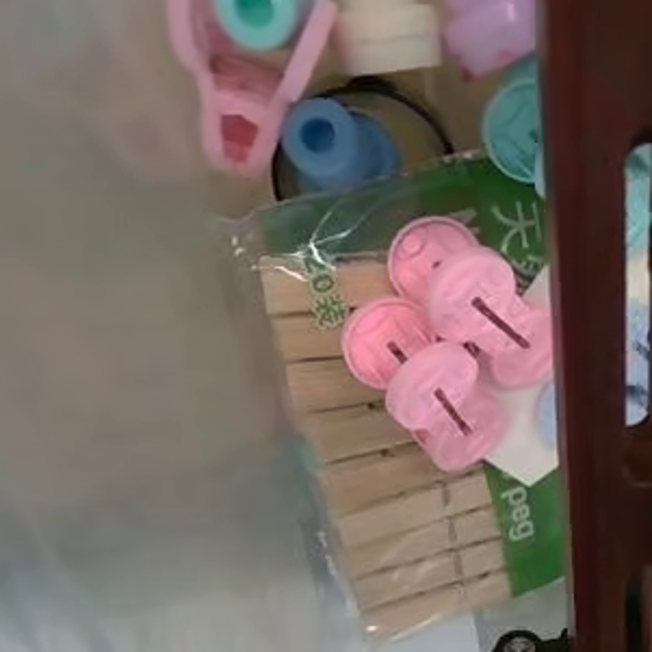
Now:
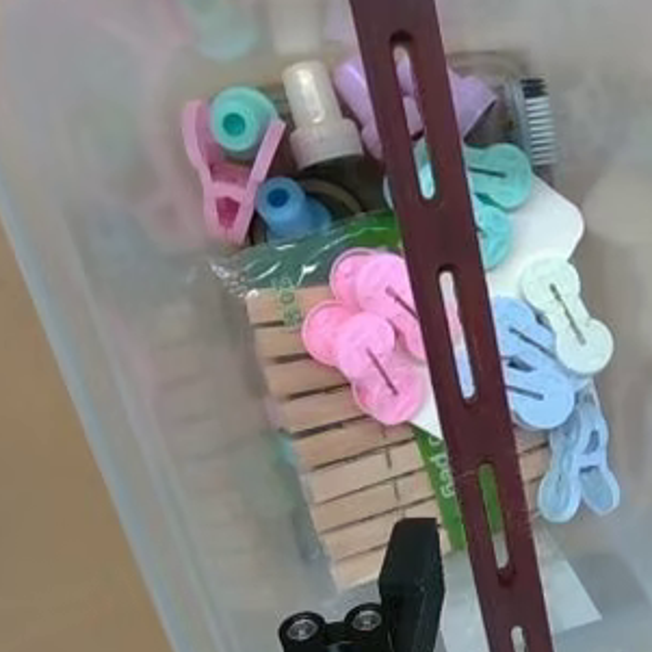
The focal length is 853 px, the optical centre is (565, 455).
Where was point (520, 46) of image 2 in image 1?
out of view
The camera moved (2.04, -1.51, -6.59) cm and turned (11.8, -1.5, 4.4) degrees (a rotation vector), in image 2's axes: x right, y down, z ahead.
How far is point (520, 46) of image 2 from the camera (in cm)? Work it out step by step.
Same point in image 1: out of view, so can't triangulate
Depth ≈ 35.5 cm
